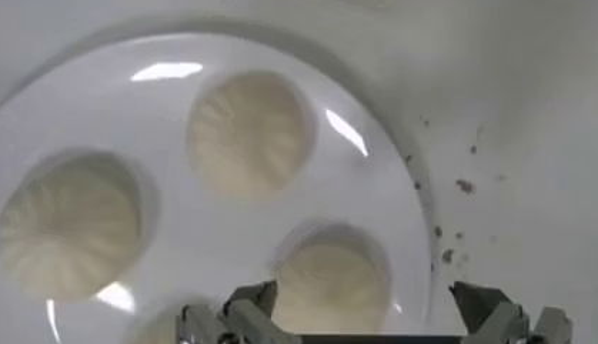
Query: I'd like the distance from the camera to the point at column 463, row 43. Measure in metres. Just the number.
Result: 0.366
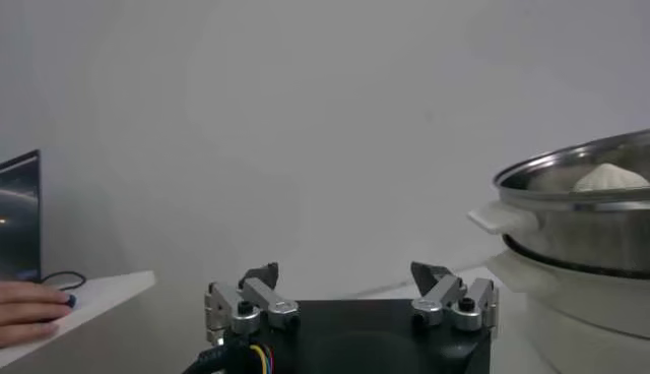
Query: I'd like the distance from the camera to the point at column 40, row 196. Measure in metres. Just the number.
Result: 0.610
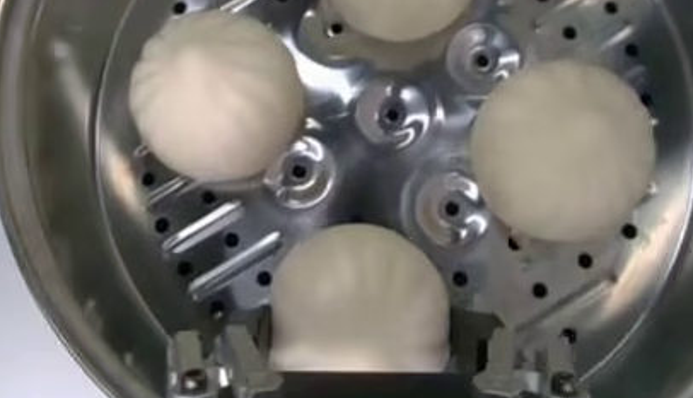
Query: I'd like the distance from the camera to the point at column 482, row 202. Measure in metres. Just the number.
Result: 0.257
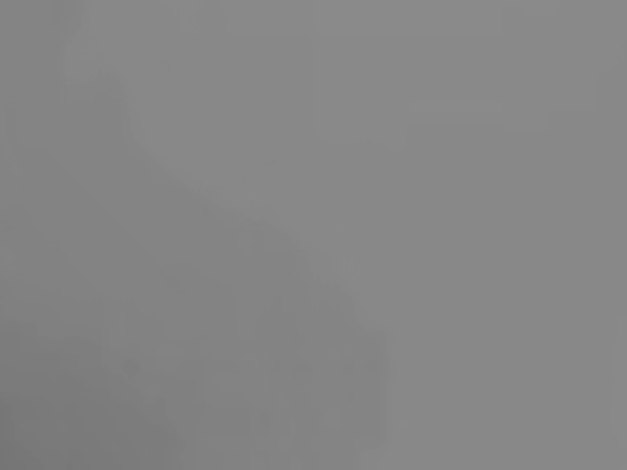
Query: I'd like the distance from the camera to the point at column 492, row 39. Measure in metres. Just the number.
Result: 0.651
